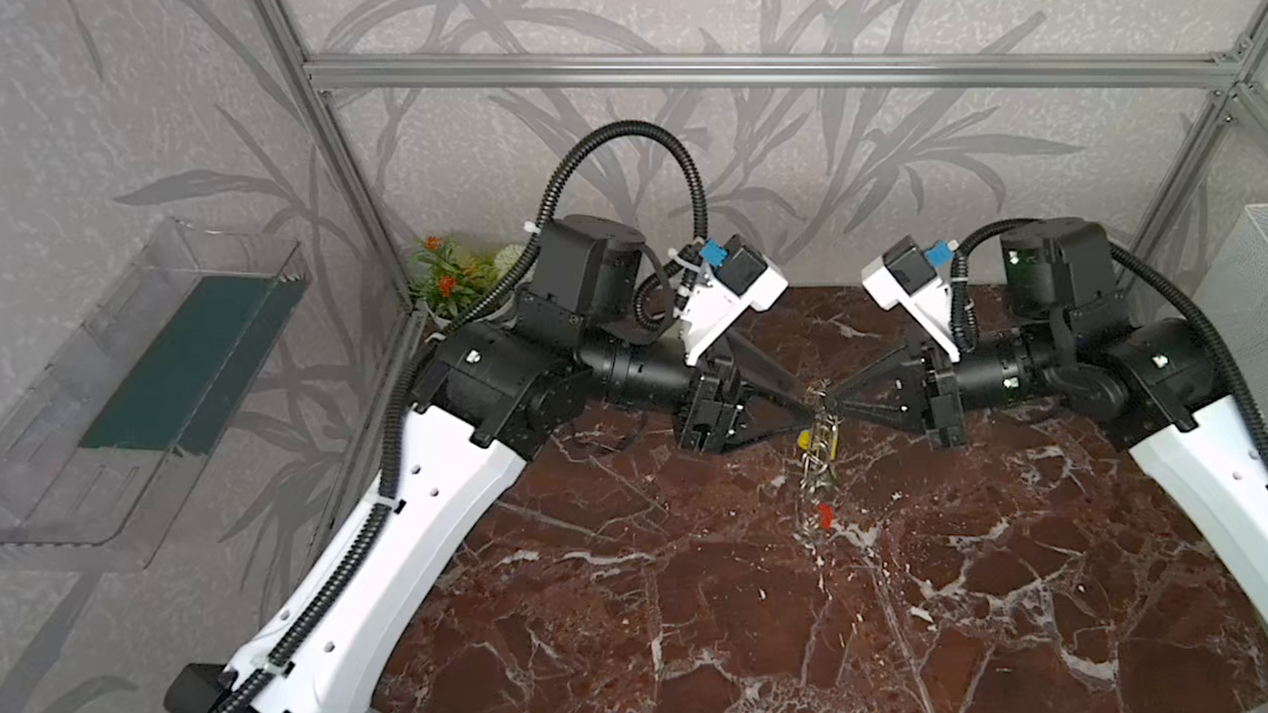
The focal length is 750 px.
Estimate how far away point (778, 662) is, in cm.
85.8
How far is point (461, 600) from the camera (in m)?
0.908
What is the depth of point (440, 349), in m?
0.476
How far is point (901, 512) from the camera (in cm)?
98.1
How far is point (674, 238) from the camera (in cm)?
120.7
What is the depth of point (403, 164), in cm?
108.4
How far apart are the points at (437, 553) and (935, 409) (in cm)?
34.1
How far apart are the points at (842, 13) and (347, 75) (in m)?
0.628
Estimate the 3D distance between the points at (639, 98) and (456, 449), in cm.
70.3
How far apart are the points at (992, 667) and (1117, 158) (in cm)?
73.3
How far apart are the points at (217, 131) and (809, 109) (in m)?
0.712
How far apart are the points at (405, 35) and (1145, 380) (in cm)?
91.7
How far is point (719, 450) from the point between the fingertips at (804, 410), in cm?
8.4
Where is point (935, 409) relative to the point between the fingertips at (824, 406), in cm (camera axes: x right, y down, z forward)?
7.3, -0.2, -5.9
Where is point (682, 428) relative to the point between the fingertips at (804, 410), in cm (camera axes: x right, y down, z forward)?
-9.1, 0.8, -6.1
